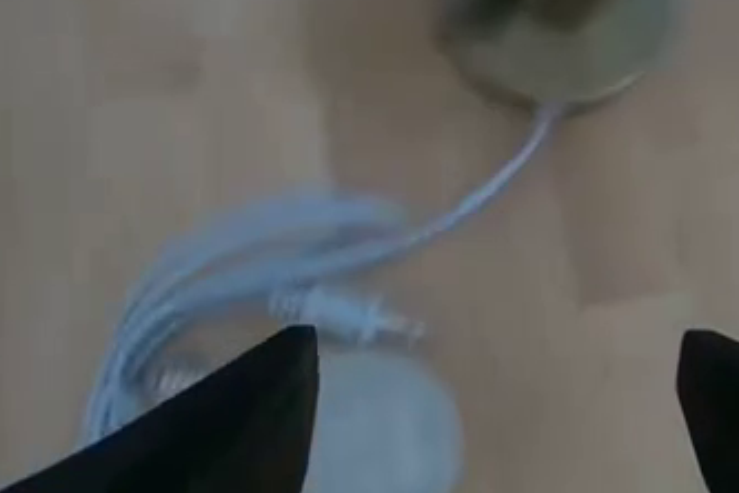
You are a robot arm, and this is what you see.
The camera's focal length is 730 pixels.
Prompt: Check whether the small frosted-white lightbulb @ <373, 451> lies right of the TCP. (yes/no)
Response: No.

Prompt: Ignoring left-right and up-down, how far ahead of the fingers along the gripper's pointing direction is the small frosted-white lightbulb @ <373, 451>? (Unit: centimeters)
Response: 11.4 centimeters.

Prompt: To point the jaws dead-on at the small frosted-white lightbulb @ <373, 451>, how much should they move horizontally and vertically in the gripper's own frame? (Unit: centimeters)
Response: Left by 3.0 centimeters and down by 10.8 centimeters.

